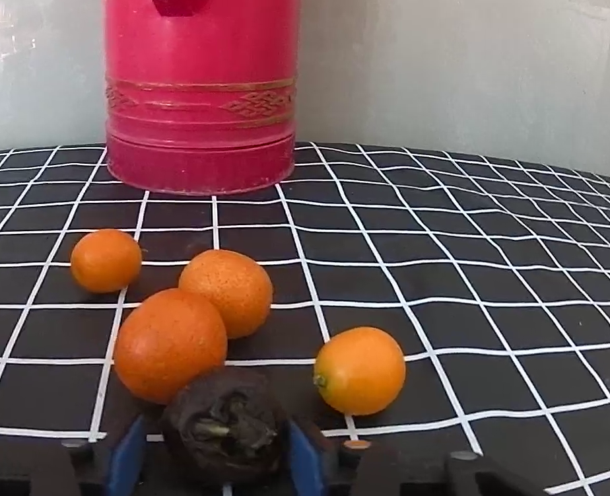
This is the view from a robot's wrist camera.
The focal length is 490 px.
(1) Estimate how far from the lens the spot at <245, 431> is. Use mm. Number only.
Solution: 129
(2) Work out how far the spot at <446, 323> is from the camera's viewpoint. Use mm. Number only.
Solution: 230
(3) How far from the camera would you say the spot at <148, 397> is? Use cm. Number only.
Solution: 15.1
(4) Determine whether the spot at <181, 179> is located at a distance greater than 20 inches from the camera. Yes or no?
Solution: No
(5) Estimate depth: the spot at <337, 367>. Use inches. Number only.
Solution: 6.4
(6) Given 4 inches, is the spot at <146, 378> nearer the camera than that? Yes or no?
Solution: No
